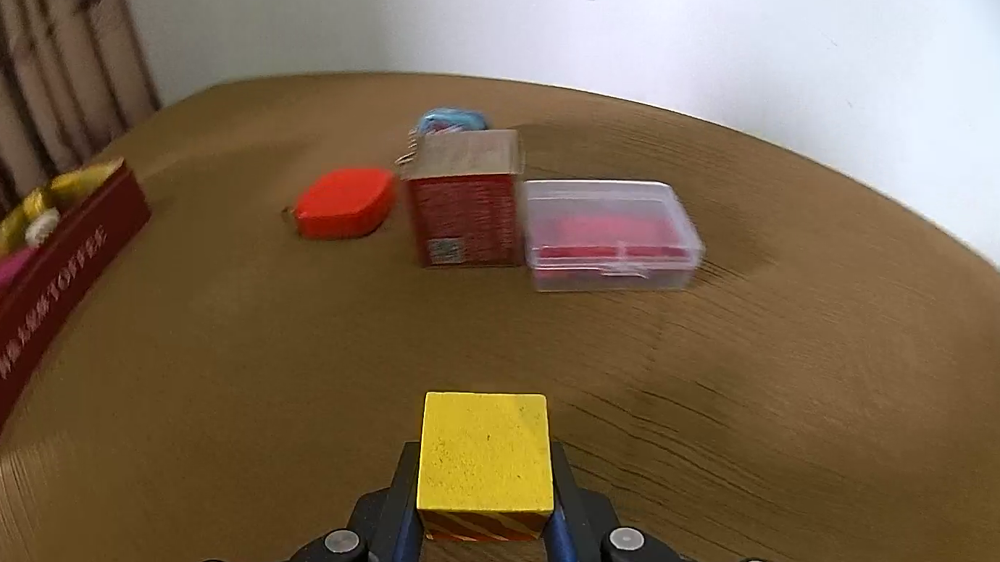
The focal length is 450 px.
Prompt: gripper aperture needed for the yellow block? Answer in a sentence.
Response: It measures about 2.9 centimeters.

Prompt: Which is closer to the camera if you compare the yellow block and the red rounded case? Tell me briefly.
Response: Looks like the yellow block.

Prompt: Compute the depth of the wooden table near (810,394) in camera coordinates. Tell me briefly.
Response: Looks like 13.1 centimeters.

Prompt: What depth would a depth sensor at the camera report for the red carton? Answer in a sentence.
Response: Its depth is about 16.2 centimeters.

